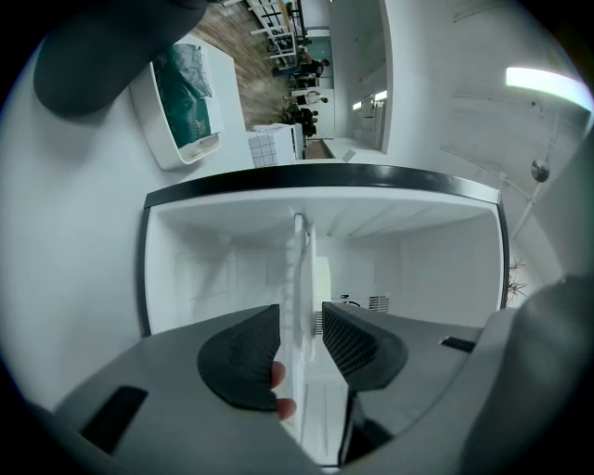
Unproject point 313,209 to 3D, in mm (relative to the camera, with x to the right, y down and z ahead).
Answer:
(13, -24, 122)

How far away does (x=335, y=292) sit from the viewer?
11.12 inches

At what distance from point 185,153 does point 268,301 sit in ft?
1.070

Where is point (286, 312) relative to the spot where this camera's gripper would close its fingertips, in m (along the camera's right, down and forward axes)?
(-0.035, 0.117, 0.180)

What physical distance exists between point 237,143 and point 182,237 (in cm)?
39.2

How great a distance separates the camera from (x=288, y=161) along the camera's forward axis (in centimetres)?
114.6

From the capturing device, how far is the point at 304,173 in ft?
0.335

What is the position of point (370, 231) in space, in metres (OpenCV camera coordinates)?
(0.121, -0.007, 0.220)

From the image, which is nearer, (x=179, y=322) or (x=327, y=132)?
(x=179, y=322)

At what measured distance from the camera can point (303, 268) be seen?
112 mm

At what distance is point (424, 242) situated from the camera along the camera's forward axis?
0.668ft

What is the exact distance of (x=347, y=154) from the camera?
2028 mm

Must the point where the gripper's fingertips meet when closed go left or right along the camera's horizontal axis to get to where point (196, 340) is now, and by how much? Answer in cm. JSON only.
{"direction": "left", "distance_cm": 5.1}

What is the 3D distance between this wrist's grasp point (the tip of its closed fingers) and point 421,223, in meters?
0.175

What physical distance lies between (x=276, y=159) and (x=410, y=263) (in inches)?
36.48

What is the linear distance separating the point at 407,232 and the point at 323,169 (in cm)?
21.5

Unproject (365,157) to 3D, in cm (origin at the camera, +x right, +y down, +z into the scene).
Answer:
(103.5, -122.3, 189.7)

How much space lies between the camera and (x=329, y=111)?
11.573 ft

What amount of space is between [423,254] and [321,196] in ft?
0.805

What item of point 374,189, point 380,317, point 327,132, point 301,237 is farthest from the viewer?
point 327,132

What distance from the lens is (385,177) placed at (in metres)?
0.095

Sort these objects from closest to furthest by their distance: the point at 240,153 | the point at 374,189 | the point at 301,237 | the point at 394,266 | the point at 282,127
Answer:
1. the point at 374,189
2. the point at 301,237
3. the point at 394,266
4. the point at 240,153
5. the point at 282,127

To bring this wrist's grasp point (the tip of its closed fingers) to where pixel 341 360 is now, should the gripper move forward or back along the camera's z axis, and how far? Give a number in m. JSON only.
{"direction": "back", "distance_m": 0.040}

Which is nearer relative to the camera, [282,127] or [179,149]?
[179,149]

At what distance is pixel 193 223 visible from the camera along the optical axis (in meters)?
0.154

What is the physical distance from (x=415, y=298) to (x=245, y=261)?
370 mm

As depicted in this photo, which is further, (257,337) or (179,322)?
(179,322)
